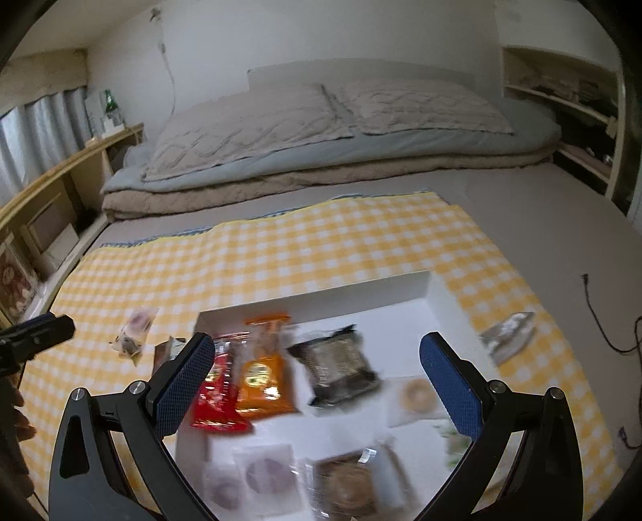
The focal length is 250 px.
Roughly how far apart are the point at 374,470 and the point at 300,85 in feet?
3.635

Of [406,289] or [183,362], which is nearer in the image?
[183,362]

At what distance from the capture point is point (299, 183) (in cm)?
67.1

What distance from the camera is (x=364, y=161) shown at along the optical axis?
663mm

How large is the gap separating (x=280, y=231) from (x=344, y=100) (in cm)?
65.6

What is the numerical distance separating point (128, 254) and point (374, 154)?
714 mm

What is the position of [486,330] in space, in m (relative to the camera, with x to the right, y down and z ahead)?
(0.225, 0.087, 0.260)

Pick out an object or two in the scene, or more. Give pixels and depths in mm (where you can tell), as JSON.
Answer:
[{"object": "white tray", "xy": [439, 296], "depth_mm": 294}, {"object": "orange packet", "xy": [261, 370], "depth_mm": 237}, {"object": "black cable", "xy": [598, 320]}, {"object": "purple cookie", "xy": [134, 328], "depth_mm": 319}, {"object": "crumpled clear wrapper", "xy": [507, 334]}, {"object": "dark packet", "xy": [339, 362], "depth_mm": 235}]

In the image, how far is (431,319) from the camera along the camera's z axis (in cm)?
29.4

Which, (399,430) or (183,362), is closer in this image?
(183,362)

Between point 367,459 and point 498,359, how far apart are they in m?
0.192

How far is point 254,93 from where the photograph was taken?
0.789 metres

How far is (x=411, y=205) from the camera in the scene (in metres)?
0.492

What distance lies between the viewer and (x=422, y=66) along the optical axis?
2.656 feet

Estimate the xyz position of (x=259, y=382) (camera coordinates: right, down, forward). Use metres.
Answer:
(-0.057, 0.120, 0.228)

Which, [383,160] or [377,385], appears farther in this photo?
[383,160]

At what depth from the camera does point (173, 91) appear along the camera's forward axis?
764 millimetres

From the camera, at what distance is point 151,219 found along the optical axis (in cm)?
64.6
